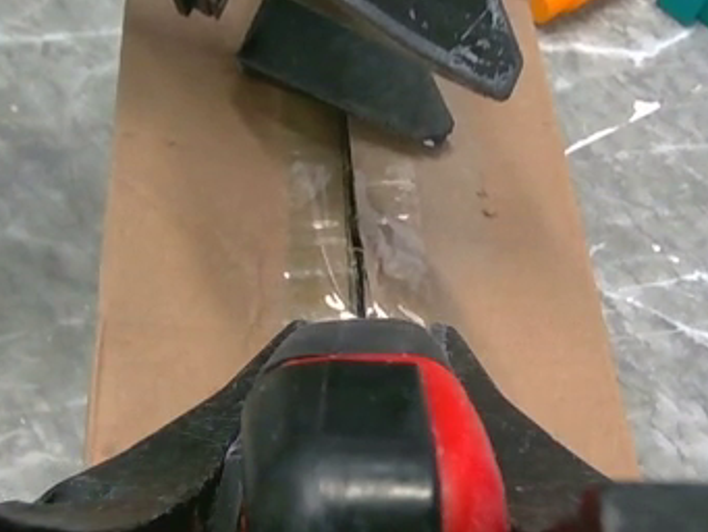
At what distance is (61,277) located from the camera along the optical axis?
0.366m

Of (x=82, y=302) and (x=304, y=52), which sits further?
(x=82, y=302)

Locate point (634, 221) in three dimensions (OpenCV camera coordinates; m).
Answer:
(0.145, -0.023, 0.414)

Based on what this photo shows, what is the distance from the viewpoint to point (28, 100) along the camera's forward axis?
1.335ft

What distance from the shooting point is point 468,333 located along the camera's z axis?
10.28 inches

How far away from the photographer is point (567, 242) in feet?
0.919

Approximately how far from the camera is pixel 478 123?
11.80 inches

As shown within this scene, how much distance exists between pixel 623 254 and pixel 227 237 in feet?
0.726

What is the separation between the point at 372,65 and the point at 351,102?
15mm

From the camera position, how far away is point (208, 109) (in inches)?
11.44

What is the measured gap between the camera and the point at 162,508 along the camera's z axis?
2.80 inches

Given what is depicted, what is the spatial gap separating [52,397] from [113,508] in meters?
0.289

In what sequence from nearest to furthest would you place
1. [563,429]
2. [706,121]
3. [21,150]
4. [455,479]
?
[455,479] < [563,429] < [21,150] < [706,121]

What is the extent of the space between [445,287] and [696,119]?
262 mm

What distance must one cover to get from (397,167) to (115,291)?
103mm

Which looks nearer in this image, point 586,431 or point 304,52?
point 586,431

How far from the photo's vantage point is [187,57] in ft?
0.983

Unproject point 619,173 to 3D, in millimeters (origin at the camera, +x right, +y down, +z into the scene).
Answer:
(142, -49, 426)

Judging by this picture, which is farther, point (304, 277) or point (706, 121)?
point (706, 121)

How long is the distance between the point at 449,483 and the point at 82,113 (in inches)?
15.04

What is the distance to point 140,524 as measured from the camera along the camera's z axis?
0.062 meters

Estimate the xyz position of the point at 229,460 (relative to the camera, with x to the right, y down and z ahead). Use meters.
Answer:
(-0.013, 0.021, 0.088)

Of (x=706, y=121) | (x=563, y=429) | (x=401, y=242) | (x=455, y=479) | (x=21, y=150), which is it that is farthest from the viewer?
(x=706, y=121)
